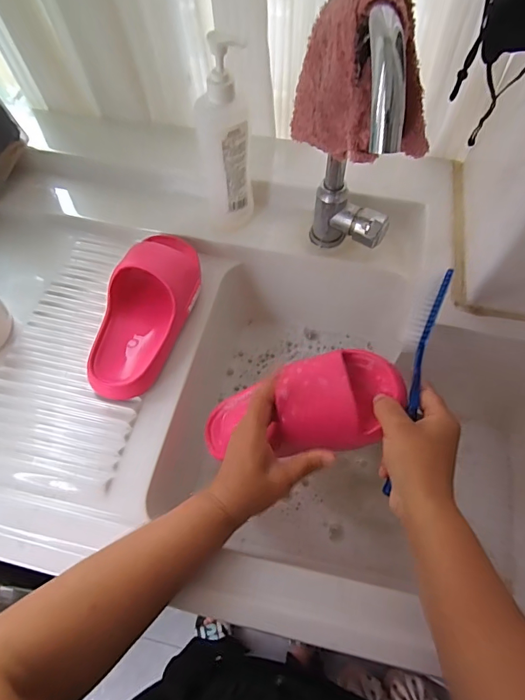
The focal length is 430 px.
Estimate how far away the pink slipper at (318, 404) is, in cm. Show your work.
Edges: (209, 414), (406, 394)
Real size parallel to the image plane ≈ 20.6 cm
Size in pixels = √((406 - 209)² + (414 - 394)²) = 198 px
Depth = focal length · real size / size in pixels = 430 · 20.6 / 198 = 44.7 cm
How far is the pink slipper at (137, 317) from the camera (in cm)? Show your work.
Edges: (176, 238), (102, 398)
Real size parallel to the image plane ≈ 21.8 cm
Size in pixels = √((176 - 102)² + (398 - 238)²) = 176 px
Depth = focal length · real size / size in pixels = 430 · 21.8 / 176 = 53.3 cm
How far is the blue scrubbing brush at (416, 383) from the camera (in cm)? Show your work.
Edges: (440, 284), (390, 491)
Real size parallel to the image plane ≈ 20.3 cm
Size in pixels = √((440 - 390)² + (491 - 284)²) = 213 px
Depth = focal length · real size / size in pixels = 430 · 20.3 / 213 = 41.0 cm
